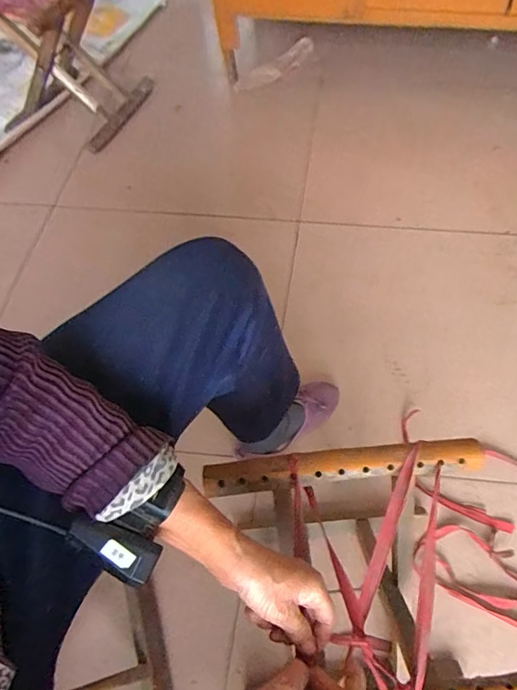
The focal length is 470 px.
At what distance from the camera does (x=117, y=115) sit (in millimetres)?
1421

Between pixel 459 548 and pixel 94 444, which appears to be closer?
pixel 94 444

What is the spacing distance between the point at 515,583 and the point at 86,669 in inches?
25.42

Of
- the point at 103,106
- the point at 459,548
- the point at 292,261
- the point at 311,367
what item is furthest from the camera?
the point at 103,106

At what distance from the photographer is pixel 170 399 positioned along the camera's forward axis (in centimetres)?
43.6

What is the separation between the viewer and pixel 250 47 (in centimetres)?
176.8

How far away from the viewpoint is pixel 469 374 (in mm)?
875

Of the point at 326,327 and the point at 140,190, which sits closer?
the point at 326,327

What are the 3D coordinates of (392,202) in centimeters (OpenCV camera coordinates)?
(32.6, -33.3, 116.6)

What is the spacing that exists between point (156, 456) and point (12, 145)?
127.1cm

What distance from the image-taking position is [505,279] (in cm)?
99.2

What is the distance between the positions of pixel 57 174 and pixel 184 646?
3.805ft

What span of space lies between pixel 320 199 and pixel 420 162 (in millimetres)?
294

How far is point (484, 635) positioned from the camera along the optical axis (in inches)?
24.58

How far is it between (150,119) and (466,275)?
3.195ft

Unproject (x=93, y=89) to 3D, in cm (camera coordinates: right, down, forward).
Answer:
(-43.2, -67.1, 142.8)

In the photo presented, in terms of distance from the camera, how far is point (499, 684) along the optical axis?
369 millimetres

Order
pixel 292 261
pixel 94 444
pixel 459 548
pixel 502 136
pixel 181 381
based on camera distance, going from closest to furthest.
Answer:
pixel 94 444, pixel 181 381, pixel 459 548, pixel 292 261, pixel 502 136

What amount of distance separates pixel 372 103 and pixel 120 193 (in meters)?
0.734

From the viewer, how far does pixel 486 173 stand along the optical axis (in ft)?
3.914

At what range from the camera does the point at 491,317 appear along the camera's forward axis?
0.950 metres

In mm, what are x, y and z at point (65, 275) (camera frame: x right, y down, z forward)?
(-448, -153, 1200)

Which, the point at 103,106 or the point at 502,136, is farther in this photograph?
the point at 103,106
